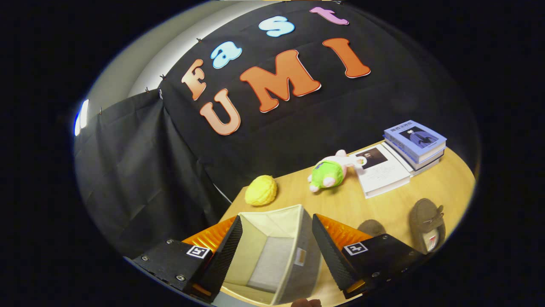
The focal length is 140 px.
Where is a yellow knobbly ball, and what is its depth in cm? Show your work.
Pixel: (261, 191)
Endpoints: (245, 190), (277, 190)
Size in the image = 277 - 245 = 32 px
True size ~ 14.5 cm
Depth = focal length * true size / size in the image = 140 * 14.5 / 32 = 63.4 cm
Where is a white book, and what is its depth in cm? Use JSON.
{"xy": [381, 170], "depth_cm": 37.2}
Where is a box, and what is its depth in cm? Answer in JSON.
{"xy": [276, 256], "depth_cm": 30.5}
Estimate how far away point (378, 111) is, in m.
0.55
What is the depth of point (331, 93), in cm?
58.3
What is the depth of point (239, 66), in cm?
60.3
